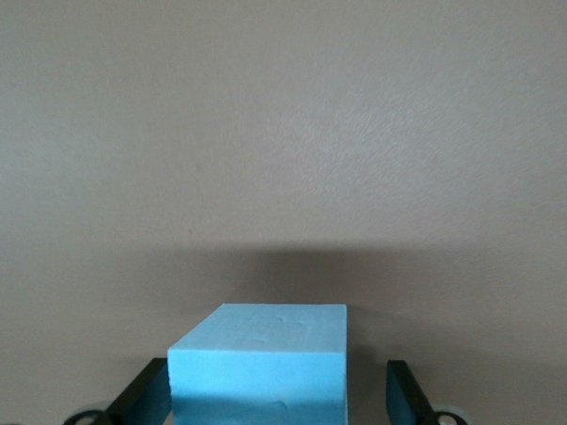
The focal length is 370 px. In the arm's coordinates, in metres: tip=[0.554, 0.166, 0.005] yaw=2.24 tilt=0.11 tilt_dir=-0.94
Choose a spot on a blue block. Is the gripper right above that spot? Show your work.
Blue block: pixel (259, 376)
Where the gripper would land: (280, 367)
Gap right in the picture ≈ 0.001 m
Gap up in the picture ≈ 0.019 m, after correcting for the viewing angle (in raw pixels, the point is below the landing spot)
Picture right, in the arm's axes = (cos(yaw), sin(yaw)) = (cos(2.24), sin(2.24)) = (-0.620, 0.784)
Picture up, in the arm's axes = (-sin(yaw), cos(yaw)) = (-0.784, -0.620)
Move = gap right · picture right + gap up · picture up = 0.001 · (-0.620, 0.784) + 0.019 · (-0.784, -0.620) = (-0.016, -0.011) m
New position = tip + move = (0.554, 0.166) + (-0.016, -0.011) = (0.538, 0.155) m
Length of the move = √((-0.016)² + (-0.011)²) = 0.019 m
Lined up (within 0.02 m)? 0.019 < 0.02, so yes
